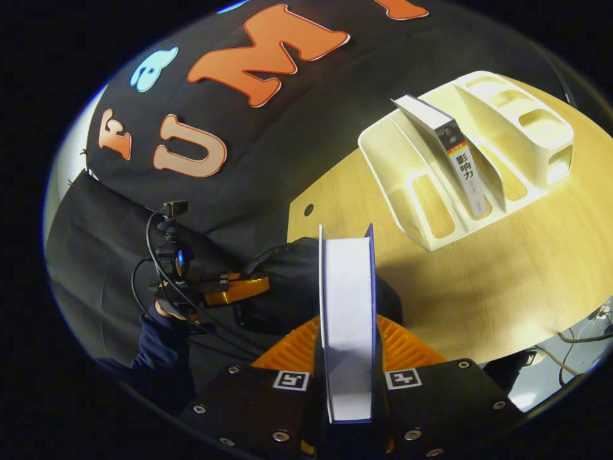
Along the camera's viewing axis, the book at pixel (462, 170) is 18.9 cm out.
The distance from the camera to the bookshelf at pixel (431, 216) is 35.5 cm.
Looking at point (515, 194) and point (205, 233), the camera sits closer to point (515, 194).
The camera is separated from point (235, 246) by 108.7 cm.
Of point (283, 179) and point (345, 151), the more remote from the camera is point (283, 179).
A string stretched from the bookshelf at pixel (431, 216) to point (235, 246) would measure 98.5 cm.
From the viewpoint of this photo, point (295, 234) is 81.0 cm away.
